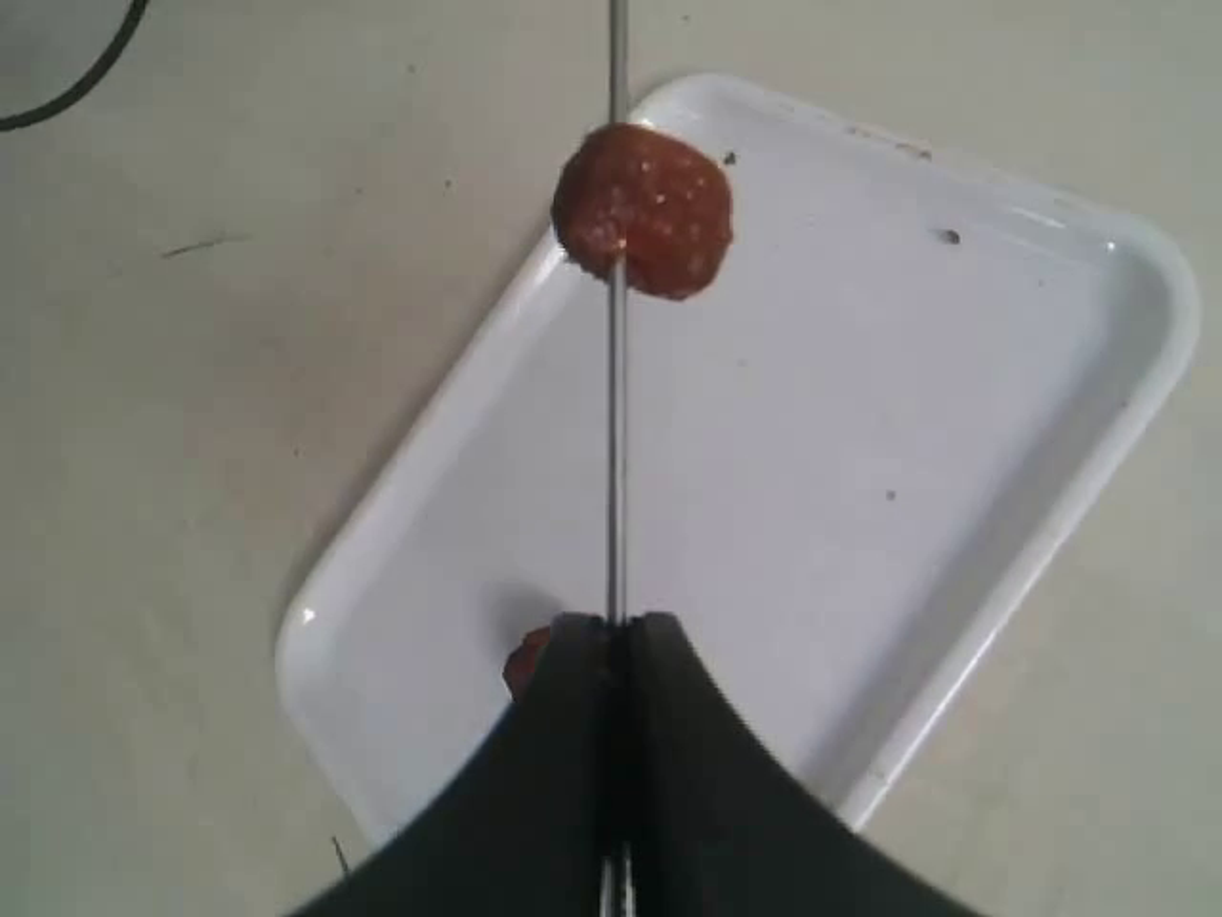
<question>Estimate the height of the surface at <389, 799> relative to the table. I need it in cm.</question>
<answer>0.0</answer>
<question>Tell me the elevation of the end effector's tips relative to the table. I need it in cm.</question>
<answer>13.8</answer>
